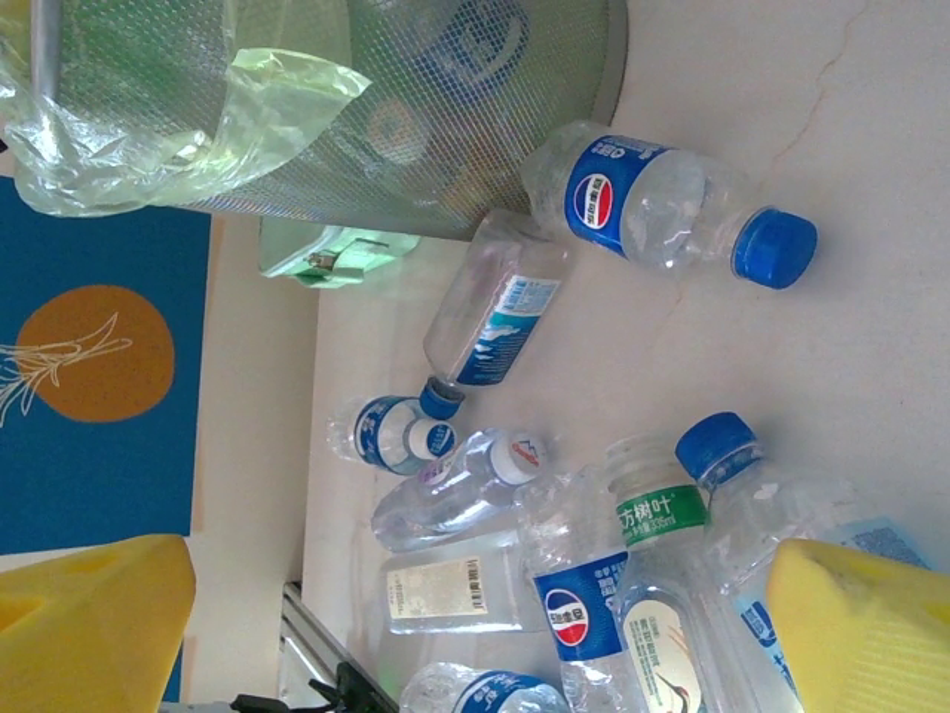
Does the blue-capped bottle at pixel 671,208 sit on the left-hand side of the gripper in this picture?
No
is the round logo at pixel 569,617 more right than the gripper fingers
Yes
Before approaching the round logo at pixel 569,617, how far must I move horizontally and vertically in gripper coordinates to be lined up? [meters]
Right: 0.044 meters, down: 0.166 meters
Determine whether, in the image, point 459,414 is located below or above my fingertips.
Above
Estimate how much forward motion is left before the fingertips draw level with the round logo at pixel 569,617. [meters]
~0.125 meters
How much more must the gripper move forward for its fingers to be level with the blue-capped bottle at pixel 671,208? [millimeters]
~186 millimeters
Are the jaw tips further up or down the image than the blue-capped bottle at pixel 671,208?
Down
